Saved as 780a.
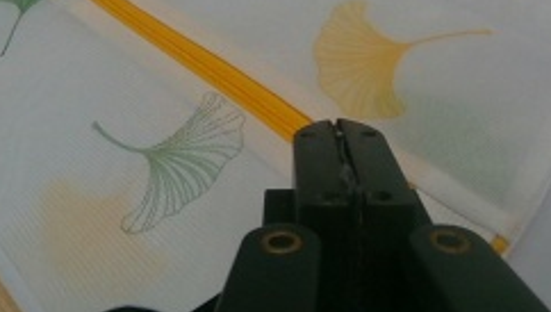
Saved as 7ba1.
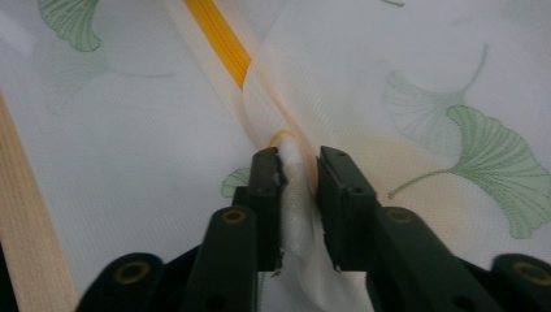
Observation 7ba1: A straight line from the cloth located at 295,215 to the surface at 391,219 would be 2.9 centimeters long.
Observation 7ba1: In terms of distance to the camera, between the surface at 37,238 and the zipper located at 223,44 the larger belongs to the zipper located at 223,44.
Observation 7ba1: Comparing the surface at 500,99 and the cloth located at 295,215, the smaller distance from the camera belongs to the cloth located at 295,215.
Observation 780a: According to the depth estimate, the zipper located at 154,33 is 20.3 centimeters from the camera.
